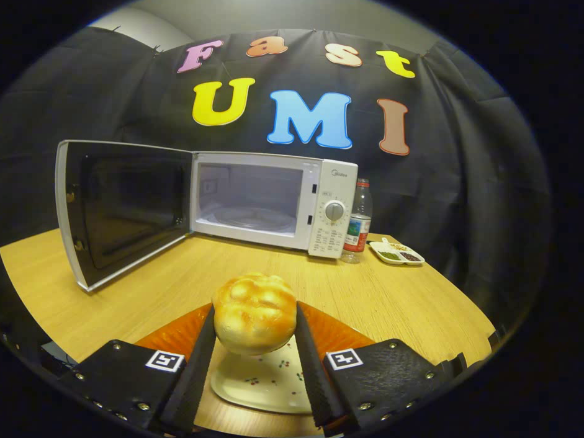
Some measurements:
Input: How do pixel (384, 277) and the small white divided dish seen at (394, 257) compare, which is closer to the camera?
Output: Pixel (384, 277).
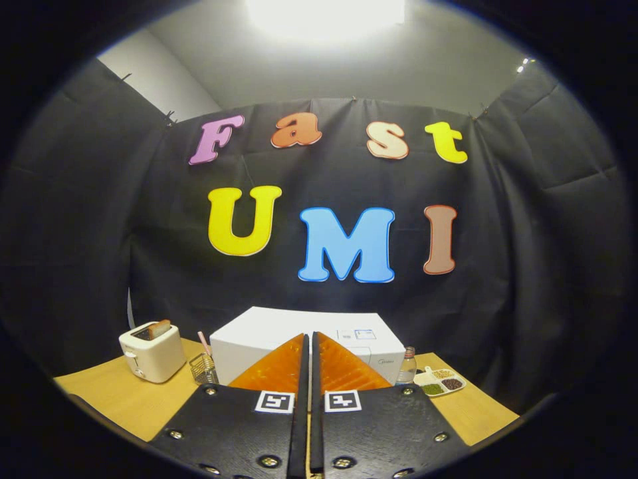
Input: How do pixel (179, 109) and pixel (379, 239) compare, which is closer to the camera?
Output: Pixel (379, 239).
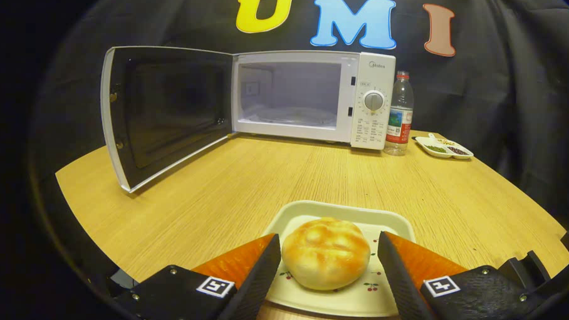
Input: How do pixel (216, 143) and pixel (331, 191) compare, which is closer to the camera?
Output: Pixel (331, 191).
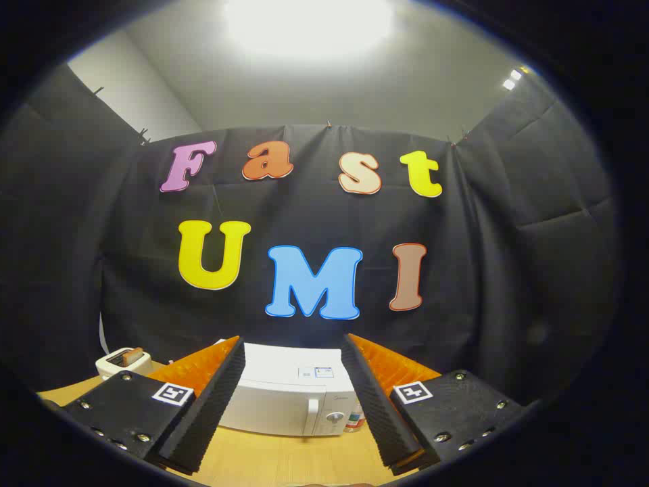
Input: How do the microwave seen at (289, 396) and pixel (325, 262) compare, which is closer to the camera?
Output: The microwave seen at (289, 396).
